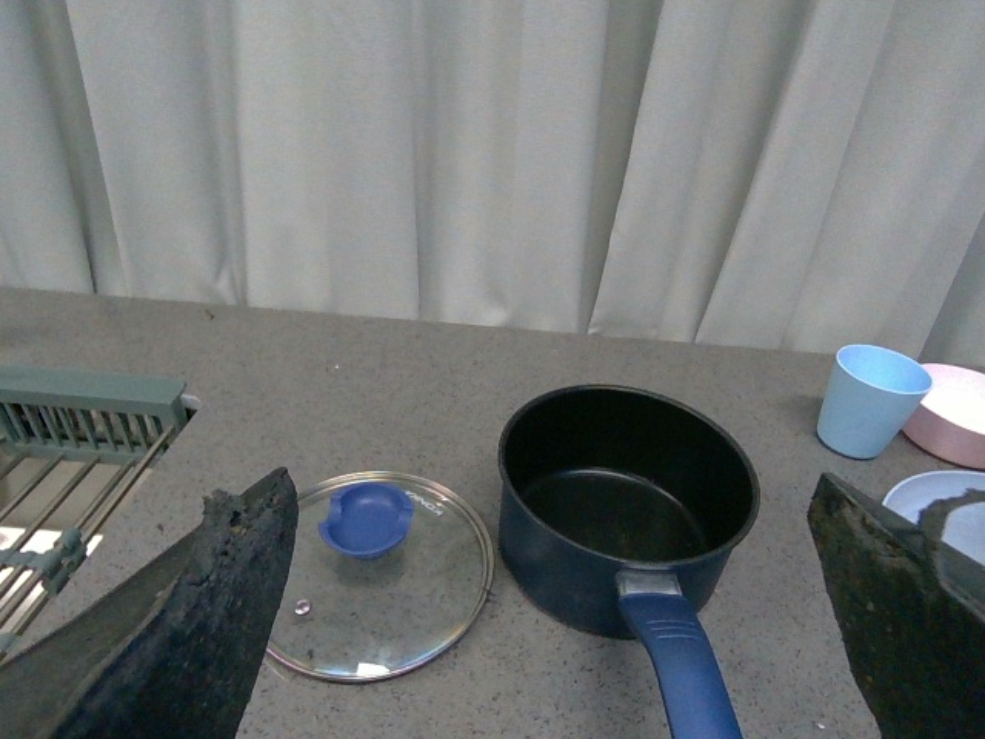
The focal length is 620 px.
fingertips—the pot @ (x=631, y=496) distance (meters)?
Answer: 0.406 m
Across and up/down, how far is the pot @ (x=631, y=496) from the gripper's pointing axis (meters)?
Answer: right 0.101 m; down 0.257 m
